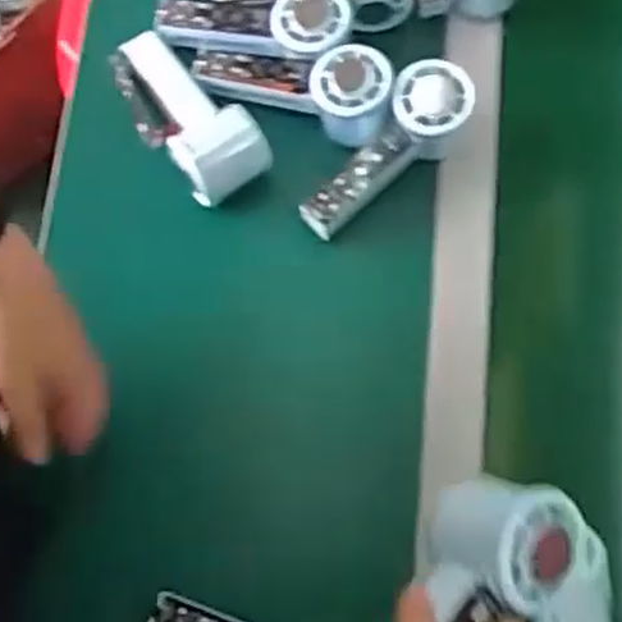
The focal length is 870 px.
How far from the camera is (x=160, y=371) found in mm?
756

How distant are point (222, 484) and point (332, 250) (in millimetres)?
218

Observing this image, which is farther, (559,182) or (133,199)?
(559,182)

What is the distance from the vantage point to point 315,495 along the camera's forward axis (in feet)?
2.375

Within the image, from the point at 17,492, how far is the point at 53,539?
52mm

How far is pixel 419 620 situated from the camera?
392 mm

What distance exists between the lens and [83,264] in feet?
2.472

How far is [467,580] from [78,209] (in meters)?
0.489

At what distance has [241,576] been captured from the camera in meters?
0.696

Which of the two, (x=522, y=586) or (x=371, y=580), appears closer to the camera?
(x=522, y=586)

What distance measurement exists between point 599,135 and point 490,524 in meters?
0.805

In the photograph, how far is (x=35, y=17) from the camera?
3.931 ft

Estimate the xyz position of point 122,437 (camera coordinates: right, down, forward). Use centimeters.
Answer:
(-16.3, 10.9, 74.7)

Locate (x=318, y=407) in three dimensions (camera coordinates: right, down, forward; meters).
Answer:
(0.006, 0.083, 0.740)

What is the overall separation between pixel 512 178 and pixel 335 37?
54.7 cm

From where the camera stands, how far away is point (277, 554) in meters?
0.706

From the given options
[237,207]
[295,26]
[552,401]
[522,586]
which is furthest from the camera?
[552,401]

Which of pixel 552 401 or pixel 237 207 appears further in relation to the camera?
pixel 552 401

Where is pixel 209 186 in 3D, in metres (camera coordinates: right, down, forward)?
(-0.075, -0.092, 0.646)

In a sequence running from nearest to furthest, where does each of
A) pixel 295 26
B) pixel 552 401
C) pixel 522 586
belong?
pixel 522 586, pixel 295 26, pixel 552 401

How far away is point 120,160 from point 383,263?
0.237 metres

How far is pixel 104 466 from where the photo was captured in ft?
2.421

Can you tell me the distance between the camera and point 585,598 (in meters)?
0.433
